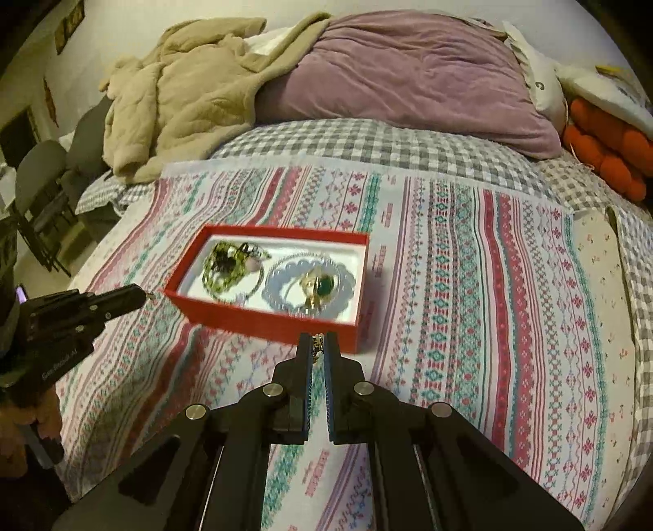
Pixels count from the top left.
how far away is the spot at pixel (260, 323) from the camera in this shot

20.1cm.

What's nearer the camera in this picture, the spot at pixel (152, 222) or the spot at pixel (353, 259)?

The spot at pixel (353, 259).

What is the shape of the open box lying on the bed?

Rectangular

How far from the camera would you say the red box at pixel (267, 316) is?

18.8cm.

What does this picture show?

A gripper reaches toward a bed covered with patterned cloths, where an open box holds beaded jewellery, with a blanket and a pillow behind it.

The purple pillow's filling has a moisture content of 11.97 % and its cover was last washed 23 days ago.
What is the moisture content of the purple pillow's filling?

The moisture content of its filling is 11.97 %.

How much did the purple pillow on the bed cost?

The photo doesn't show what the pillow cost, so I can't tell.

